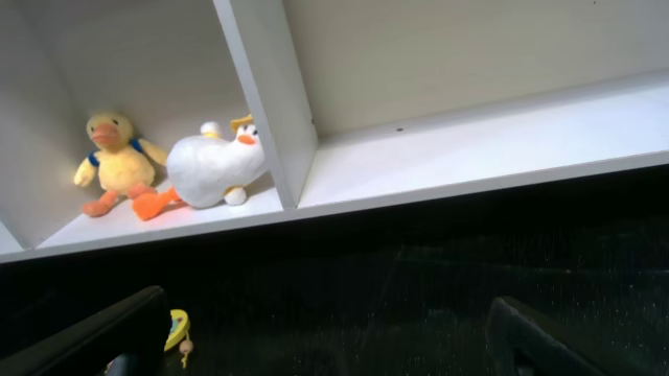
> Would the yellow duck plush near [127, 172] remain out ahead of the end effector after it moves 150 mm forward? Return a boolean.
true
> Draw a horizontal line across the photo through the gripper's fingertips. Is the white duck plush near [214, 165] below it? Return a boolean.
False.
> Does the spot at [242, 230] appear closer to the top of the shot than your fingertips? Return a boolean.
True.
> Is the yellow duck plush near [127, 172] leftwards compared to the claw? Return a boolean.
true
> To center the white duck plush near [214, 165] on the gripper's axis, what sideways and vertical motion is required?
Move 12.2 cm to the left and 6.5 cm down.
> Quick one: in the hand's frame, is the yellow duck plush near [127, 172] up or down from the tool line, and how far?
Move the gripper 11.1 cm down.
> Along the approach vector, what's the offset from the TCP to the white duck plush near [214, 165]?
23.7 cm along the approach axis.
